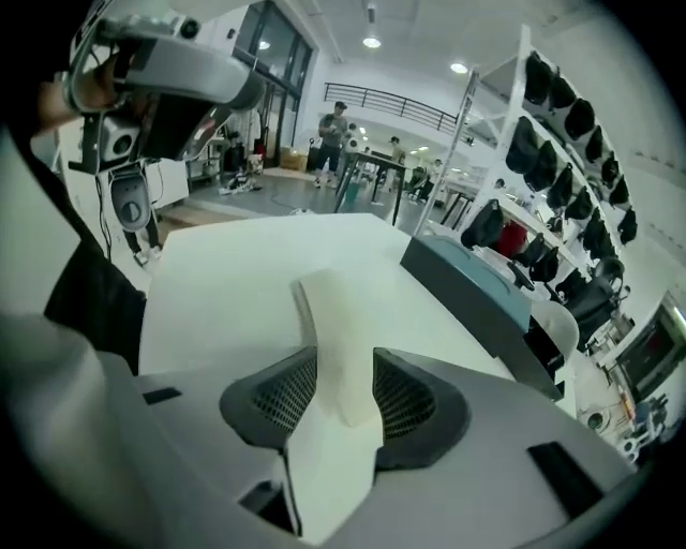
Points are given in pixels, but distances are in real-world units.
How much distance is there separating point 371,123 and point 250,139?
3945 millimetres

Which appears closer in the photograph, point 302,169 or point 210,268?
point 210,268

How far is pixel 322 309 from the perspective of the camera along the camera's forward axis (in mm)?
199

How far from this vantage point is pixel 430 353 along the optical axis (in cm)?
17.8

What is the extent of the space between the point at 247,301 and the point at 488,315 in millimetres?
335

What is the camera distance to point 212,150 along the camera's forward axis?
6.640 feet

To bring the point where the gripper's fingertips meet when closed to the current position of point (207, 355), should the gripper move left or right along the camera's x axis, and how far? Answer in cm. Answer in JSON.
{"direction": "left", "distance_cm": 12.5}

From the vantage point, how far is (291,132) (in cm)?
439.8

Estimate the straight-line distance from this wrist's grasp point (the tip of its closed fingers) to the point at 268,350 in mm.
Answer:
82

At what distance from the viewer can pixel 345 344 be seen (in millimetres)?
166

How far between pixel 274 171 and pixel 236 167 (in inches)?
62.31

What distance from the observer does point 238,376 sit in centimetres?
11.5

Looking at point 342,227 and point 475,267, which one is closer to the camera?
point 475,267

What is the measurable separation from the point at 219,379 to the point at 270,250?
217 mm

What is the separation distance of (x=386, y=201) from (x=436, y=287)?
3561 mm

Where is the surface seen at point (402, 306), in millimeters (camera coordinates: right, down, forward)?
(88, 55, 237)

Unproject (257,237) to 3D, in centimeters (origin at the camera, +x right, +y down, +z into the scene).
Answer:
(-17.4, -6.6, 30.1)

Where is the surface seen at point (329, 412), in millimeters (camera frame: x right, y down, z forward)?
(-13, 122, 113)

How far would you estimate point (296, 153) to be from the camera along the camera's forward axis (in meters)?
4.241

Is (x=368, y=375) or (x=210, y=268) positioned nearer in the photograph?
(x=368, y=375)

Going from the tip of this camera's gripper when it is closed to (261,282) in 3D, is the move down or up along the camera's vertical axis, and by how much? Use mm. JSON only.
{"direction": "up", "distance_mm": 36}

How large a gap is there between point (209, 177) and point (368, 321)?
332.5 centimetres

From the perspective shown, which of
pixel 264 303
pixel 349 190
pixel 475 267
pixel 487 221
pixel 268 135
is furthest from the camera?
pixel 268 135

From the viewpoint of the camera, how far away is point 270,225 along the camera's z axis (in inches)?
13.76

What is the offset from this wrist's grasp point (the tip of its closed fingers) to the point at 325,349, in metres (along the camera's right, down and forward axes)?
(-0.013, 0.029, 0.052)

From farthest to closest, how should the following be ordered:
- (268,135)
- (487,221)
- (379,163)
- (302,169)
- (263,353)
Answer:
(302,169) > (268,135) > (379,163) > (487,221) > (263,353)

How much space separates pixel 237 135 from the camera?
233.0 centimetres
